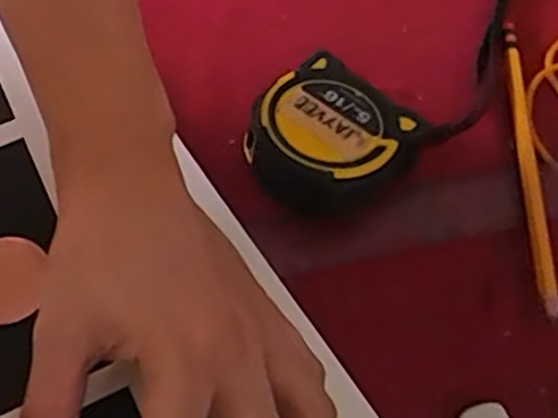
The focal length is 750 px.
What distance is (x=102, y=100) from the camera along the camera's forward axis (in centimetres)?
27.1

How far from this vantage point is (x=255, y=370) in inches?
10.32

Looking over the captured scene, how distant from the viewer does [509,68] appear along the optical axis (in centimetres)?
40.0

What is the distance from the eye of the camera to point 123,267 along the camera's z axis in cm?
25.8

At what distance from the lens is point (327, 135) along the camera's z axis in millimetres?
330

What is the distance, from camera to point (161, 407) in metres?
0.24

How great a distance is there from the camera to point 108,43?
11.04 inches

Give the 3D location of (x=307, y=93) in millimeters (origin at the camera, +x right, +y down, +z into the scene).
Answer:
(12, -53, 340)

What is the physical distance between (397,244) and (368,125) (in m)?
0.06

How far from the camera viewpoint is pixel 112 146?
0.886ft

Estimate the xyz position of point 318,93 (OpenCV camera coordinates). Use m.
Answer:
(0.017, -0.053, 0.342)

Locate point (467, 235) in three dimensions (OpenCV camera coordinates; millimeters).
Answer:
(84, 11, 362)

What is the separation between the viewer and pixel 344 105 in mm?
340
